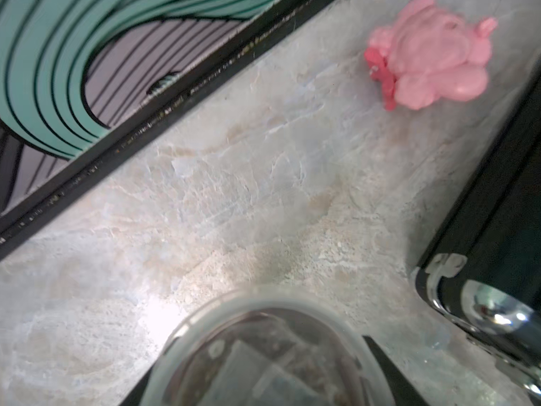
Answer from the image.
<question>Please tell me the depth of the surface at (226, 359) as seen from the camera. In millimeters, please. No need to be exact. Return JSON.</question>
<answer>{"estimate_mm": 65}</answer>
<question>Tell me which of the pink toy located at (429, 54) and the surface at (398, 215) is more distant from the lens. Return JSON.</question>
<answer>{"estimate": "surface at (398, 215)"}</answer>
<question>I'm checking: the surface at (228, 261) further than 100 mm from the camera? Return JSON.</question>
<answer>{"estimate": true}</answer>
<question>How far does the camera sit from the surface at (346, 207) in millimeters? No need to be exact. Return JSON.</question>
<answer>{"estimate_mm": 161}</answer>
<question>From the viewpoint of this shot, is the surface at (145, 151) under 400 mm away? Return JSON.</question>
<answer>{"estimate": true}</answer>
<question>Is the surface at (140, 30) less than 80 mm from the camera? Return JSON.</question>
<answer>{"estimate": false}</answer>
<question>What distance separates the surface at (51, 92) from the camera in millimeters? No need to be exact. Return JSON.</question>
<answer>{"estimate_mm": 162}</answer>
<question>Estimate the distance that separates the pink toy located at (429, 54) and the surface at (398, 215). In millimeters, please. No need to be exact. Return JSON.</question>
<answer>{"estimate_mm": 88}</answer>
